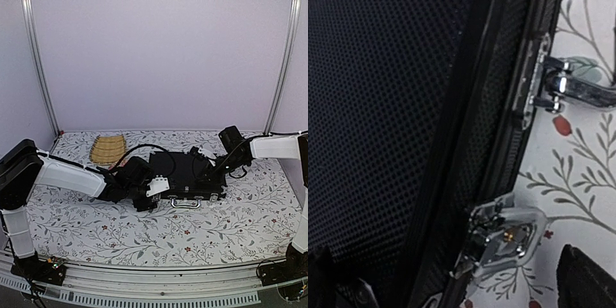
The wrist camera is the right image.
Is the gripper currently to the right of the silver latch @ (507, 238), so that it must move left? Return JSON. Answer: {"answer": false}
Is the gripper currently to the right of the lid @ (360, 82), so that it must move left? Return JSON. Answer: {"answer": true}
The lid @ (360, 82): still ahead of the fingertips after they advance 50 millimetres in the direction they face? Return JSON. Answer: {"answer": false}
